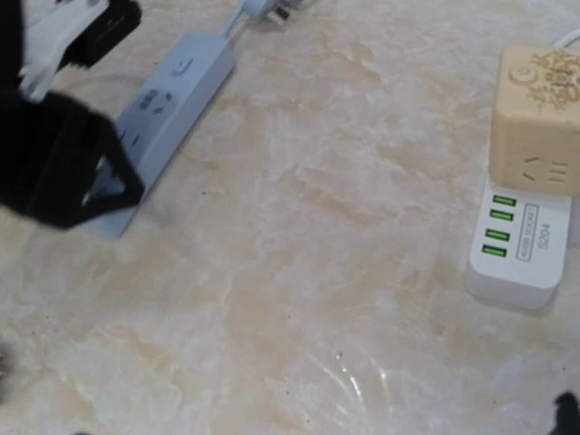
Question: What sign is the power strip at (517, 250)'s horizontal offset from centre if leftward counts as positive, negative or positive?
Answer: negative

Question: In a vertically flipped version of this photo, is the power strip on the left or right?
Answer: right

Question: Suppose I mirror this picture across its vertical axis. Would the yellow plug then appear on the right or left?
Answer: left

